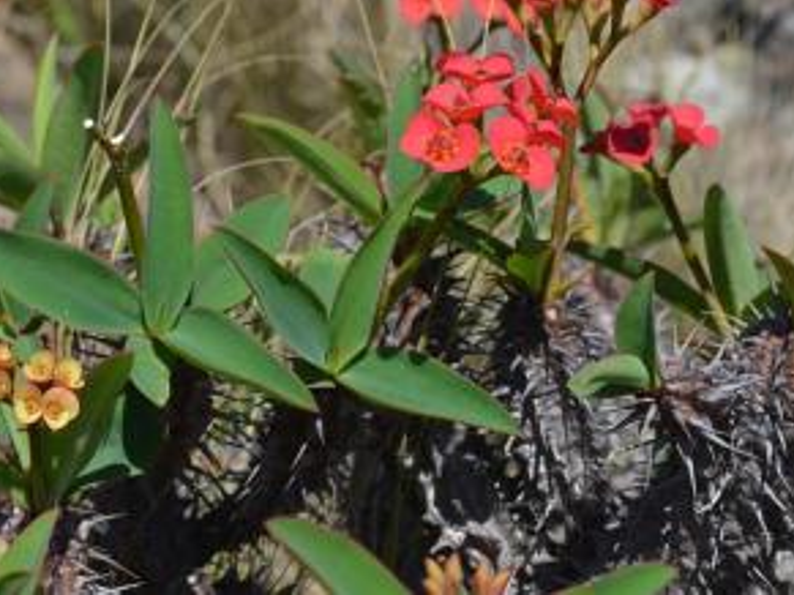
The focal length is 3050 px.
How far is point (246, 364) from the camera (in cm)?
74.9
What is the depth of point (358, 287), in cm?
75.8
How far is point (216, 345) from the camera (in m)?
0.76
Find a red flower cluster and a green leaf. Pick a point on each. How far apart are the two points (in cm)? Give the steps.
Red flower cluster: at (478, 121), depth ≈ 75.0 cm
Green leaf: at (167, 225), depth ≈ 76.8 cm
Offset across the image ≈ 8.1 cm
Depth offset = 76.8 - 75.0 = 1.8 cm
Total distance = √(offset across the image² + depth offset²) = √(8.1² + 1.8²) = 8.3 cm
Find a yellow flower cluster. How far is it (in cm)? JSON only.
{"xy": [25, 386], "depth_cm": 72.6}
